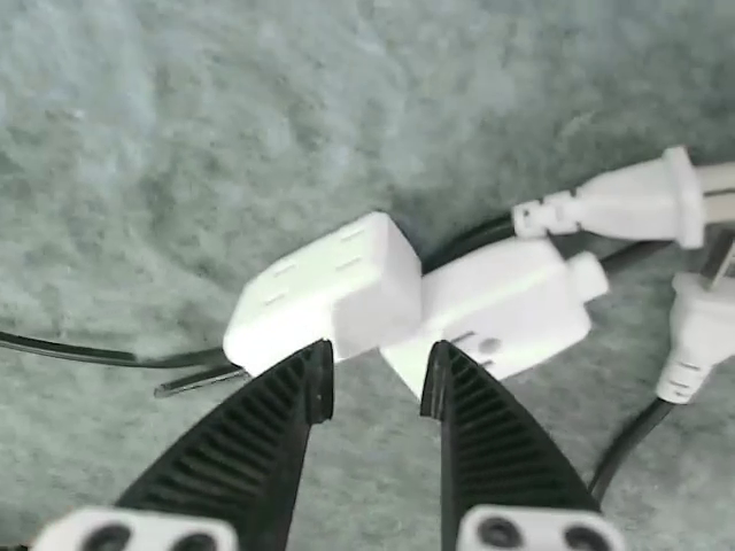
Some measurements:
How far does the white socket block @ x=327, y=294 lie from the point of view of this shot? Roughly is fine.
Estimated at 13cm.
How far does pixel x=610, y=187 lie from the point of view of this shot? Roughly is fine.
Estimated at 13cm.
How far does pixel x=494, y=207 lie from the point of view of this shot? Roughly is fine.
Estimated at 14cm.
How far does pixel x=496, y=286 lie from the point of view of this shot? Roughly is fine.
Estimated at 13cm.
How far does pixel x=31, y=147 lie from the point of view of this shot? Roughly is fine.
Estimated at 14cm.
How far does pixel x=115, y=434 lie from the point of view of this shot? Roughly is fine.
Estimated at 20cm.
